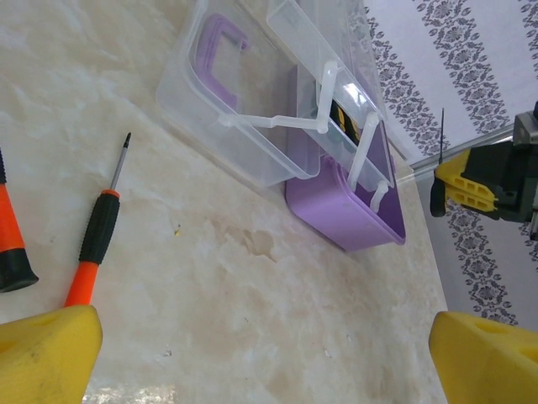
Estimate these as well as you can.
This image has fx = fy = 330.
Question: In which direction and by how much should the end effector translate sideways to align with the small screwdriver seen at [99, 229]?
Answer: The left/right gap between the gripper fingers and the small screwdriver seen at [99, 229] measures 9.1 centimetres left.

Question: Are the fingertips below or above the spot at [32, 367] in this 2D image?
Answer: In the 2D image, the fingertips are above the spot at [32, 367].

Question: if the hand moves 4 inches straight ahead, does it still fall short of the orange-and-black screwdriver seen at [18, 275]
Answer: no

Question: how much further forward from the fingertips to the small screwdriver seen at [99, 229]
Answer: The along-axis distance from the fingertips to the small screwdriver seen at [99, 229] works out to 8.7 centimetres.

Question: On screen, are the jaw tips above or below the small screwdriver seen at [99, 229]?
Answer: The jaw tips appear below the small screwdriver seen at [99, 229] in the photo.

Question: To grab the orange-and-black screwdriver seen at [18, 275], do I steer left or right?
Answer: In the photo, the orange-and-black screwdriver seen at [18, 275] is found to the left of the gripper.

